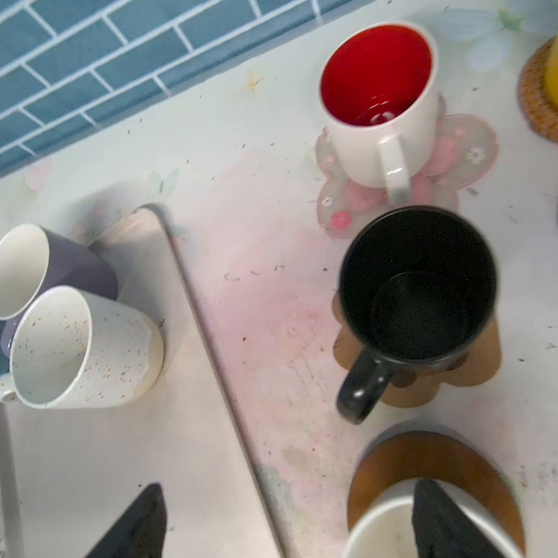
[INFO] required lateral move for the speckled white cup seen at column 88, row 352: left
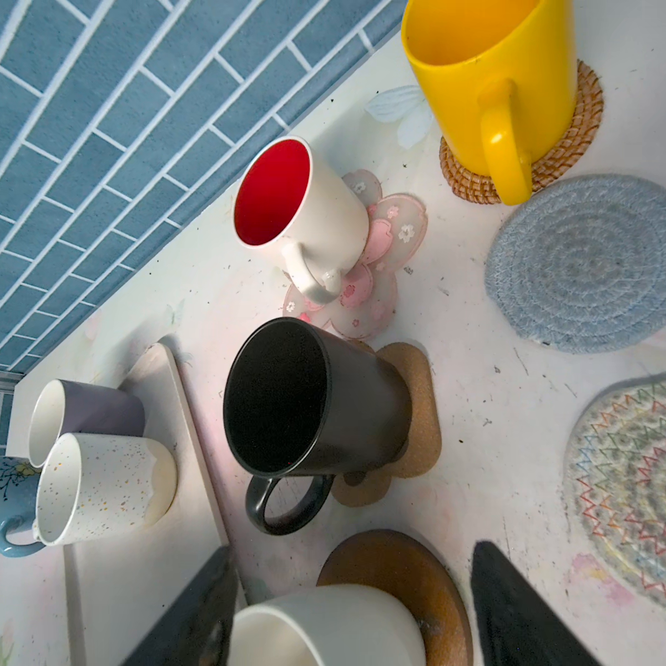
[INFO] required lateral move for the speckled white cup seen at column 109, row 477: left
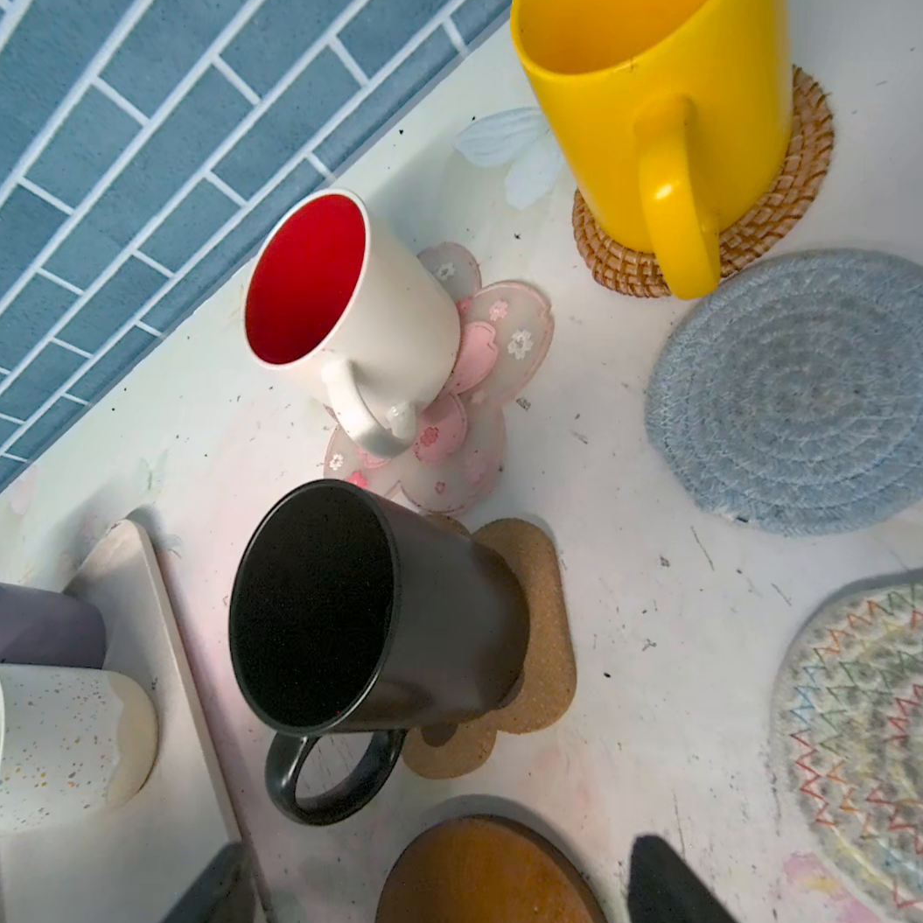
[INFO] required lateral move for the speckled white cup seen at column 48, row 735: left
